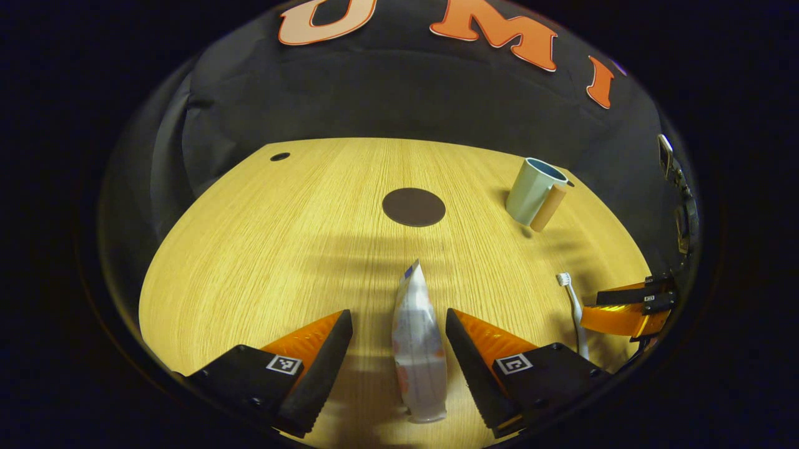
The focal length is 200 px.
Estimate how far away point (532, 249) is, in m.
0.237
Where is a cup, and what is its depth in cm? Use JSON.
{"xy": [539, 175], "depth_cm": 22.2}
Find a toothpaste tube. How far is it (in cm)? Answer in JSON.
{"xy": [420, 362], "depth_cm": 10.6}
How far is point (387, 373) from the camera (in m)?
0.122
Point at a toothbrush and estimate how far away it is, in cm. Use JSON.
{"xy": [564, 278], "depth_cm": 18.8}
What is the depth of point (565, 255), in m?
0.231
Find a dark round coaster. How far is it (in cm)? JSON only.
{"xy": [414, 207], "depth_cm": 28.6}
